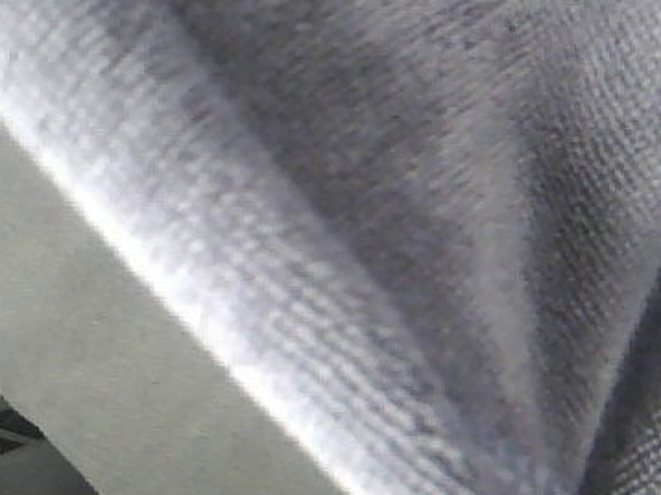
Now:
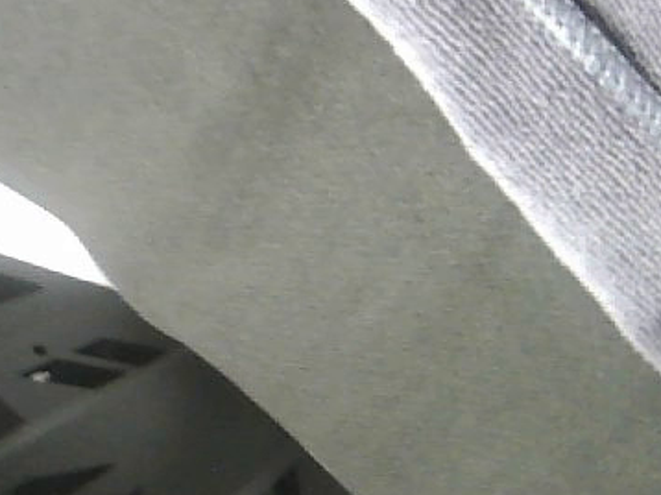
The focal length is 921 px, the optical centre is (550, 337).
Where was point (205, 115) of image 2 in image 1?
[74, 251]
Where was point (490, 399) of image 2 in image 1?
out of view
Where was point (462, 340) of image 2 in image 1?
[268, 459]
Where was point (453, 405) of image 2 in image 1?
out of view
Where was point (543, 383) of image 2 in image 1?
out of view
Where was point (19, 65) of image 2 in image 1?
out of view
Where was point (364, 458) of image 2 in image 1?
out of view
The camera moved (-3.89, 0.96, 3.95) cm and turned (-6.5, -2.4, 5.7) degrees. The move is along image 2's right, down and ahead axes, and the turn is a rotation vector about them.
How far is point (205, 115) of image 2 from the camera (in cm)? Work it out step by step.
Match in image 1: (74, 251)
Lens distortion: small
Corrected for the turn = (74, 251) rotated by (6.5, 2.4, -5.7) degrees = (104, 193)
Disparity in x = 104 - 205 = -101 px
Pixels from centre = 104 - 550 = -446 px
Depth = (focal length * move right - pixels from centre * move ahead) / disparity = (921 * (-3.89) - (-446) * 3.95) / (-101) = (-3582.69 - (-1761.7)) / (-101) = -1820.99 / (-101) = 18.0 cm
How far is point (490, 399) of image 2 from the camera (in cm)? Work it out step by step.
Match in image 1: out of view, so can't triangulate
Depth by eye ~ 19.8 cm
